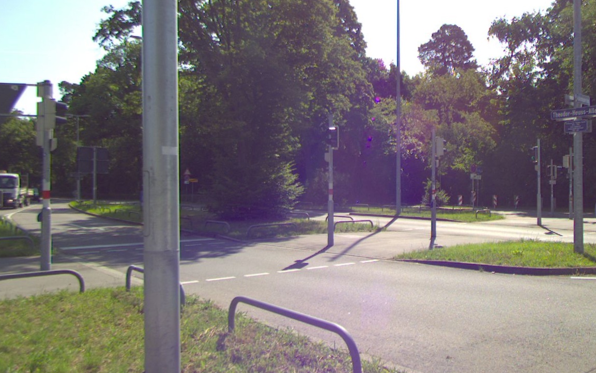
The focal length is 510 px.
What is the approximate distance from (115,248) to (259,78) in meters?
12.9

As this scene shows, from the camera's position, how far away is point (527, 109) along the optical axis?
1602 inches

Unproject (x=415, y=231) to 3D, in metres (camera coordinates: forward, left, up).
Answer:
(18.44, -4.32, -1.58)

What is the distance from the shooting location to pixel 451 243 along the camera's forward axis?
44.5 ft

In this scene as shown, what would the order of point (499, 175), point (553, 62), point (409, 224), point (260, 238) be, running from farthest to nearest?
point (553, 62) > point (499, 175) > point (409, 224) > point (260, 238)

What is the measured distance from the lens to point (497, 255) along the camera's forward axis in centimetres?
999

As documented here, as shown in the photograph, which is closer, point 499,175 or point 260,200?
point 260,200

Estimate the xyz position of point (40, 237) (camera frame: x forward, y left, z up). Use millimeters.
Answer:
(17159, 7984, -1532)

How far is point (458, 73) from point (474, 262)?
3392 cm

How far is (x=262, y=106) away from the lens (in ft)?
80.6

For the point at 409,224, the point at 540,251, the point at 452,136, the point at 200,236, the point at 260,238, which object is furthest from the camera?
the point at 452,136

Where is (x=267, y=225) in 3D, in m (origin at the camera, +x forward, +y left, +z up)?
(19.41, 1.10, -1.41)

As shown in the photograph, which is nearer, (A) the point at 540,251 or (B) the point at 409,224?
(A) the point at 540,251

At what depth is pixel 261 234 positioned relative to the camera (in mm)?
16706

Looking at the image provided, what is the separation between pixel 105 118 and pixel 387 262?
77.9 meters

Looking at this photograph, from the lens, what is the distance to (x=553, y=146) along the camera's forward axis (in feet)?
137

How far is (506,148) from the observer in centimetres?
4224

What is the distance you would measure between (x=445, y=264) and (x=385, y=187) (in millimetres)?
48131

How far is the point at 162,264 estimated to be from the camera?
10.9 metres

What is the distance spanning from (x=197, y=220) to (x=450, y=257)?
14.5 m

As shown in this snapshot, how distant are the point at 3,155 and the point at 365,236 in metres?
69.2

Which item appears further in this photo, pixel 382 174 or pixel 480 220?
pixel 382 174

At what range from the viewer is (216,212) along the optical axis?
23.7 m
